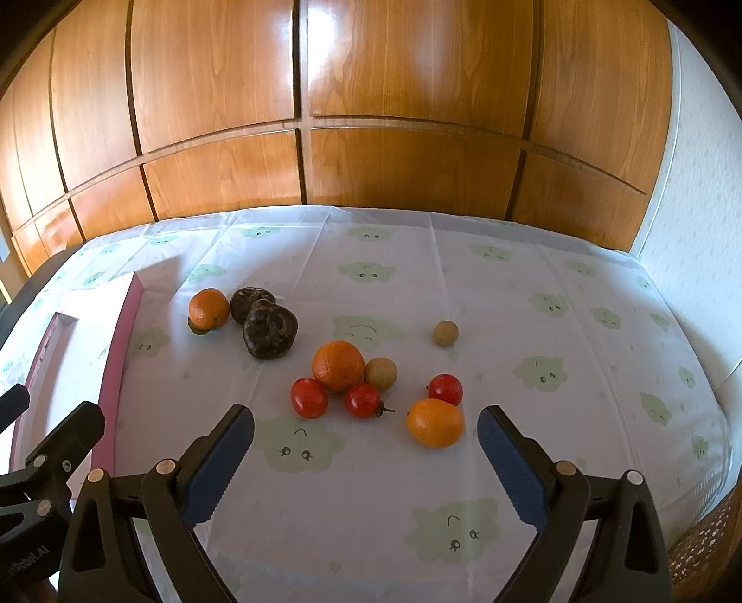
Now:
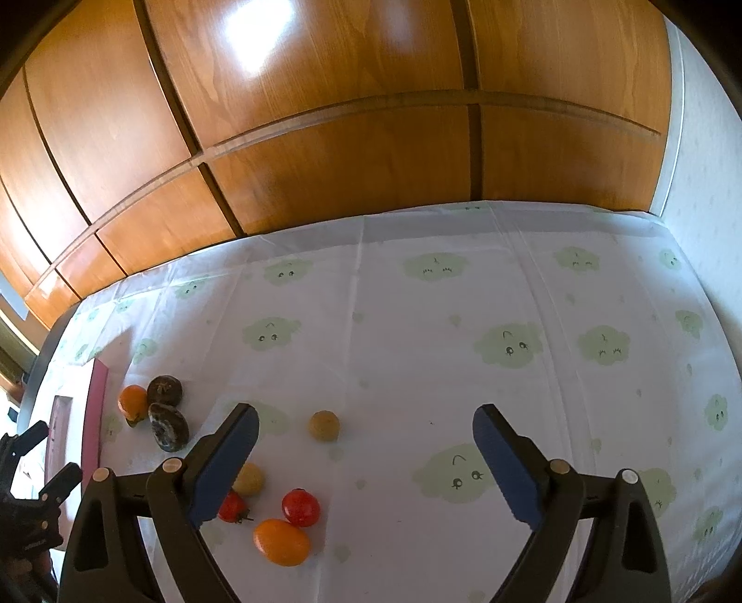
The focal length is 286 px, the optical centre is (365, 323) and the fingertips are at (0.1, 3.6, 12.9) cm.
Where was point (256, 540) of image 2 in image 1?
[416, 419]
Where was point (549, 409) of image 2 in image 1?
[581, 343]
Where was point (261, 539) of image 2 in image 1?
[422, 416]
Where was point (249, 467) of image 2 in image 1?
[385, 359]
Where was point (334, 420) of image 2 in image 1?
[455, 328]
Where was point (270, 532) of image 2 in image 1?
[432, 406]
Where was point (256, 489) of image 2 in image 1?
[393, 379]
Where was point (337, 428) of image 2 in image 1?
[455, 336]
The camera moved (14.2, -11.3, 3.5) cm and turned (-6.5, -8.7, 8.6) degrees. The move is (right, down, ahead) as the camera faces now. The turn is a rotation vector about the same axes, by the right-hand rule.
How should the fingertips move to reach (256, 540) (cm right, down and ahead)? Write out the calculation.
Same point in image 1: (416, 419)
Lens distortion: too large to triangulate
Estimated depth: about 14.2 cm
Right of the camera: about -7.4 cm
Down from the camera: about 14.7 cm
From the fingertips = (right, down, depth) - fingertips = (-7.4, 14.7, 14.2) - (0.1, 3.6, 12.9) = (-7.5, 11.1, 1.3) cm
Between the fingers? no
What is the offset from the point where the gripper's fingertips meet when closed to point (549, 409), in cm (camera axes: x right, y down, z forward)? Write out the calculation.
Same point in image 1: (581, 343)
Lens distortion: too large to triangulate
Estimated depth: about 18.5 cm
Right of the camera: about 14.7 cm
Down from the camera: about 6.8 cm
From the fingertips = (right, down, depth) - fingertips = (14.7, 6.8, 18.5) - (0.1, 3.6, 12.9) = (14.6, 3.2, 5.6) cm
Between the fingers? no
